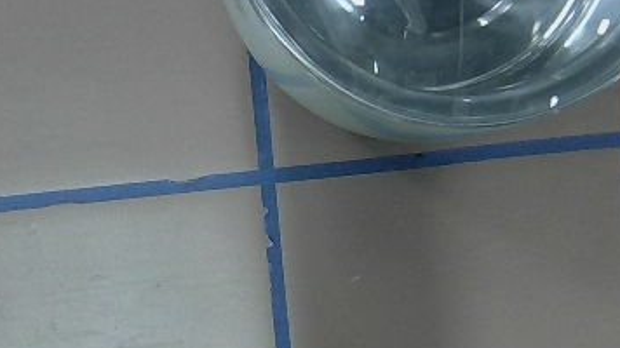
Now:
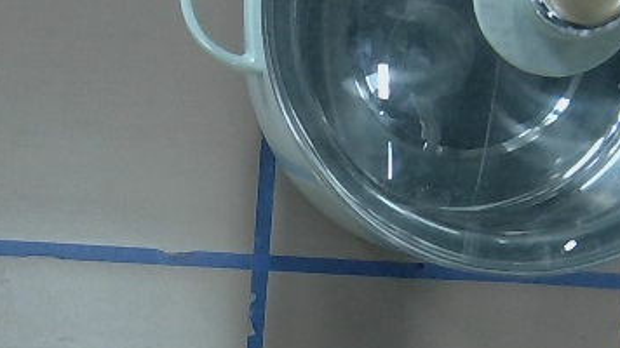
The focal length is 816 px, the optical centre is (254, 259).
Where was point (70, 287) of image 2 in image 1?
[93, 228]
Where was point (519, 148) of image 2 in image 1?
[495, 20]
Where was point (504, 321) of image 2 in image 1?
[509, 194]
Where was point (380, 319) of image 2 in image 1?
[390, 212]
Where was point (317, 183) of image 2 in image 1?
[303, 78]
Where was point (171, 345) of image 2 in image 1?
[196, 268]
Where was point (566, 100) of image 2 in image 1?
out of view
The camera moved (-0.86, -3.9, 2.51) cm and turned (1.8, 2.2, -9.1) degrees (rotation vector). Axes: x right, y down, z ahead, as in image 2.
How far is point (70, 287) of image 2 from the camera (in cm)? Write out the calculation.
Match in image 1: (93, 228)
Lens distortion: small
With the camera's turn undone = (93, 228) rotated by (-1.8, -2.2, 9.1) degrees = (65, 226)
Parallax in y = 226 - 287 = -61 px
Pixels from centre = 226 - 259 = -33 px
Depth = (focal length * move down - pixels from centre * move ahead) / parallax = (816 * (-3.9) - (-33) * 2.51) / (-61) = (-3182.4 - (-82.83)) / (-61) = -3099.57 / (-61) = 50.8 cm
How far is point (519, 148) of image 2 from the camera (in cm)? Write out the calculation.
Match in image 1: (495, 20)
Lens distortion: small
With the camera's turn undone = (495, 20) rotated by (-1.8, -2.2, 9.1) degrees = (492, 88)
Parallax in y = 88 - 148 = -60 px
Pixels from centre = 88 - 259 = -171 px
Depth = (focal length * move down - pixels from centre * move ahead) / parallax = (816 * (-3.9) - (-171) * 2.51) / (-60) = (-3182.4 - (-429.21)) / (-60) = -2753.19 / (-60) = 45.9 cm
